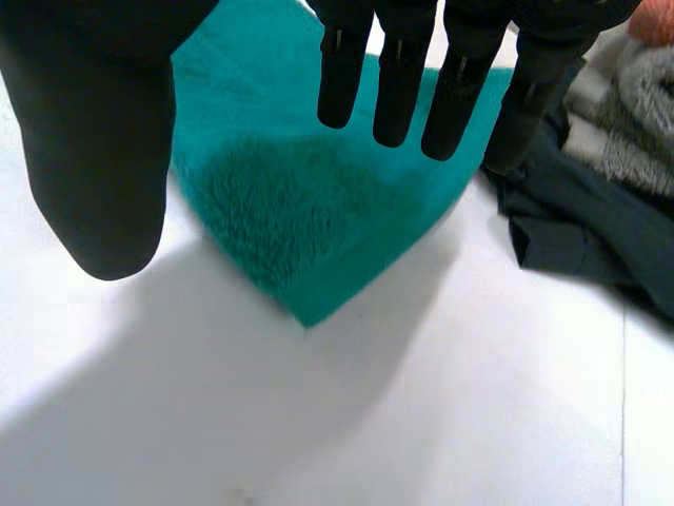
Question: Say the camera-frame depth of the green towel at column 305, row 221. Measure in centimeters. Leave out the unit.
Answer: 17.9

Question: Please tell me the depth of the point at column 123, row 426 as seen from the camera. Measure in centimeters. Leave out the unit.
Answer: 10.9

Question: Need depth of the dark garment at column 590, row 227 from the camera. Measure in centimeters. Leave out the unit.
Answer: 21.4

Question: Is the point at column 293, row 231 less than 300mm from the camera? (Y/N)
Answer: Y

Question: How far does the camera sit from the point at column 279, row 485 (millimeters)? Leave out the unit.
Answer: 116

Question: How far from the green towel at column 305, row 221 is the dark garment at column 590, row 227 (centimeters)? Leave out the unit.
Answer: 14.9

